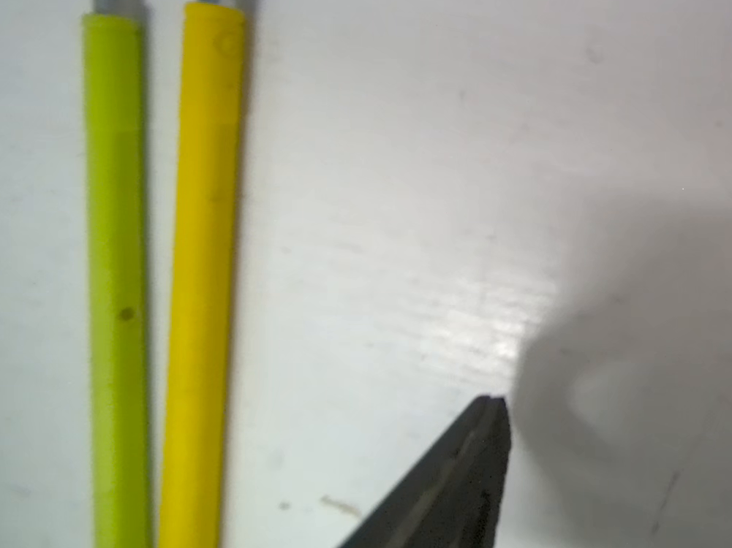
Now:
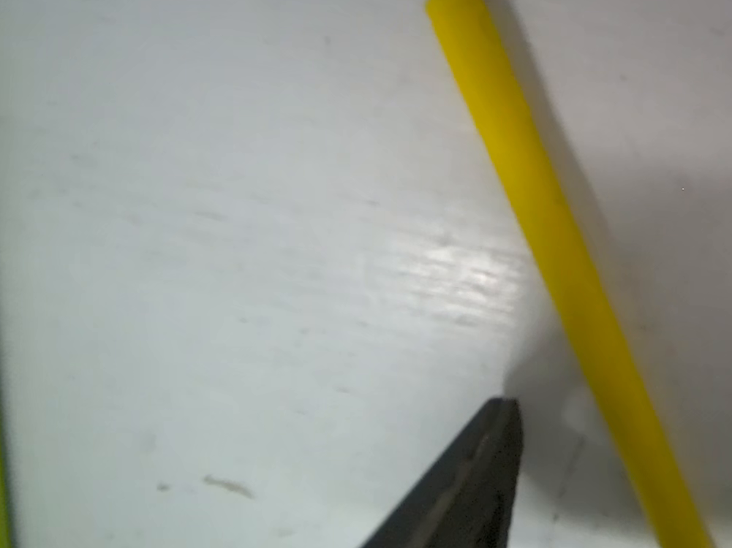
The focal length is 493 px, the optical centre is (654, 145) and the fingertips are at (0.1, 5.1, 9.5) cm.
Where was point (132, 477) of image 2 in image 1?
[259, 494]
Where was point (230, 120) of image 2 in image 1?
[376, 163]
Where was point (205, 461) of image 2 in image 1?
[324, 481]
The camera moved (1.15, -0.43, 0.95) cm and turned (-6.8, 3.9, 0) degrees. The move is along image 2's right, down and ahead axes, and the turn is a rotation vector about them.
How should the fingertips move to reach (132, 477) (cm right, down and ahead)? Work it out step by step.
Same point in image 1: (259, 494)
Lens distortion: small
Corrected for the turn = (259, 494) rotated by (6.8, -3.9, 0) degrees = (233, 429)
Parallax in x = 233 - 132 = 101 px
Pixels from centre = 233 - 654 = -421 px
Depth = (focal length * move right - pixels from centre * move ahead) / parallax = (493 * 1.15 - (-421) * 0.95) / 101 = (566.95 - (-399.95)) / 101 = 966.9 / 101 = 9.6 cm
Right of the camera ≈ -10.2 cm
Down from the camera ≈ 6.0 cm
From the fingertips = (right, down, depth) - fingertips = (-10.2, 6.0, 9.6) - (0.1, 5.1, 9.5) = (-10.3, 0.9, 0.1) cm
Between the fingers? no
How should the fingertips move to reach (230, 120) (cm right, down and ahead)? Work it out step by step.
Same point in image 1: (376, 163)
Lens distortion: small
Corrected for the turn = (376, 163) rotated by (6.8, -3.9, 0) degrees = (329, 104)
Parallax in x = 329 - 230 = 99 px
Pixels from centre = 329 - 654 = -325 px
Depth = (focal length * move right - pixels from centre * move ahead) / parallax = (493 * 1.15 - (-325) * 0.95) / 99 = (566.95 - (-308.75)) / 99 = 875.7 / 99 = 8.8 cm
Right of the camera = (x - centre x) * depth / focal length = (230 - 654) * 8.8 / 493 = -7.6 cm
Down from the camera = (y - centre y) * depth / focal length = (120 - 145) * 8.8 / 493 = -0.4 cm
From the fingertips = (right, down, depth) - fingertips = (-7.6, -0.4, 8.8) - (0.1, 5.1, 9.5) = (-7.7, -5.5, -0.7) cm
Between the fingers? no
